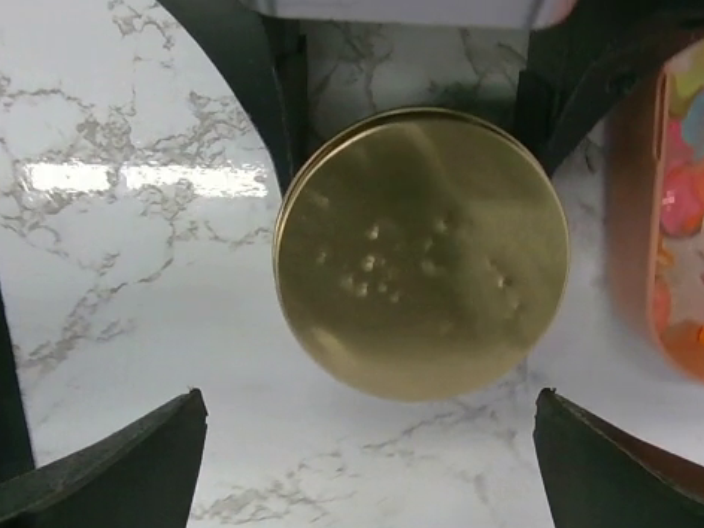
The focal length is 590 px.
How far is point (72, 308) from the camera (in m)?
0.24
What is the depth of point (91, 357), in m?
0.24
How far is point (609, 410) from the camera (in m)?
0.26
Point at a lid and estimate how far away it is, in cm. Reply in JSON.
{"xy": [419, 252], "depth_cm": 15.8}
